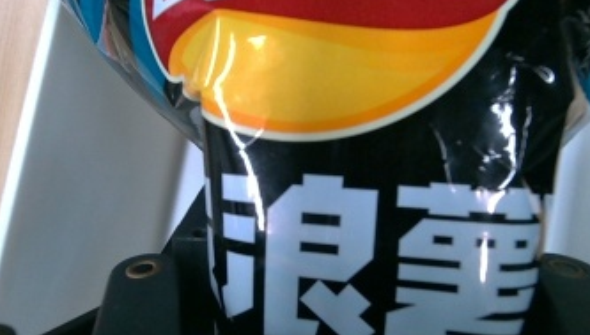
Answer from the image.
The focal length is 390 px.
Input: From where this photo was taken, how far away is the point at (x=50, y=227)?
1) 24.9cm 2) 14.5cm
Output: 2
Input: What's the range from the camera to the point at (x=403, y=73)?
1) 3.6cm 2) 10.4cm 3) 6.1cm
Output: 3
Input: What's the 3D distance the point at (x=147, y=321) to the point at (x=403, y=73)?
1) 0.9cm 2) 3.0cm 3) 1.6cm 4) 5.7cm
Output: 4
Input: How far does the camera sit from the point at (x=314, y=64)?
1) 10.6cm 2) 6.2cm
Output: 2
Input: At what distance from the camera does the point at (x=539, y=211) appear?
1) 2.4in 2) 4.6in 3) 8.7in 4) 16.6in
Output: 1
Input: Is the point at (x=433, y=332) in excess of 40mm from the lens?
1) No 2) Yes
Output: 2
